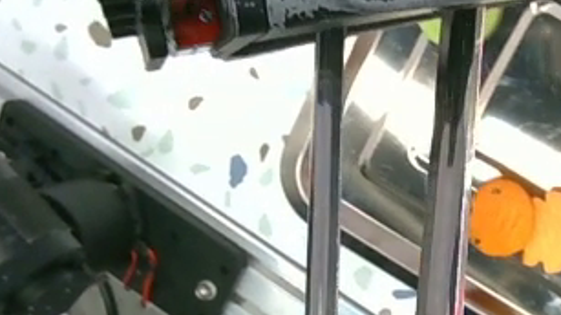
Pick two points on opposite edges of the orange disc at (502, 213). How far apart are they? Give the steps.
Real size ≈ 4.3 cm
Endpoints: (502, 178), (502, 257)
Size in the image = 257 - 178 = 79 px
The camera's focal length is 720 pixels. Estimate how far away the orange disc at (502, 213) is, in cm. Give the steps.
Depth = focal length × real size / size in the image = 720 × 4.3 / 79 = 39.2 cm
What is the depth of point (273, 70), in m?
0.422
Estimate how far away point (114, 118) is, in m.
0.465
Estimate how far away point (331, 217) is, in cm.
13.5
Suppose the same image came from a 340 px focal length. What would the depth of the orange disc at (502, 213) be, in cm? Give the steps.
Depth = focal length × real size / size in the image = 340 × 4.3 / 79 = 18.5 cm
